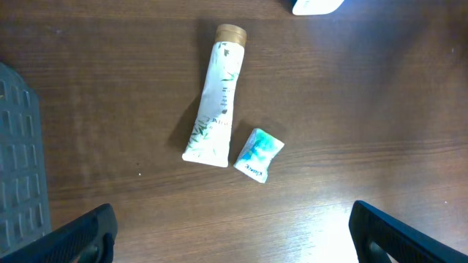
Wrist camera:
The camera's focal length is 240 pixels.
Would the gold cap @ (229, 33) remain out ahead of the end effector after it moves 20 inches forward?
no
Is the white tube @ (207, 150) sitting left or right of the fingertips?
Left, that's it.
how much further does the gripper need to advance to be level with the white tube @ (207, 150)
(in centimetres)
23.5 centimetres more.
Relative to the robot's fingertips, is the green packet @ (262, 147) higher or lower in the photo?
The green packet @ (262, 147) is higher in the photo.
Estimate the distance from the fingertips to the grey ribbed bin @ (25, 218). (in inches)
Roughly 11.2 inches.
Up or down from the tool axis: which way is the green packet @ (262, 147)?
Move the gripper down.
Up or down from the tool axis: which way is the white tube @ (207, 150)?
You'd move down.
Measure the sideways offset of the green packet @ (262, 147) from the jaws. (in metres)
It comes to 0.042 metres to the right.
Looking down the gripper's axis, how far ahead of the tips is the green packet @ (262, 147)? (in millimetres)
247 millimetres along the approach axis.
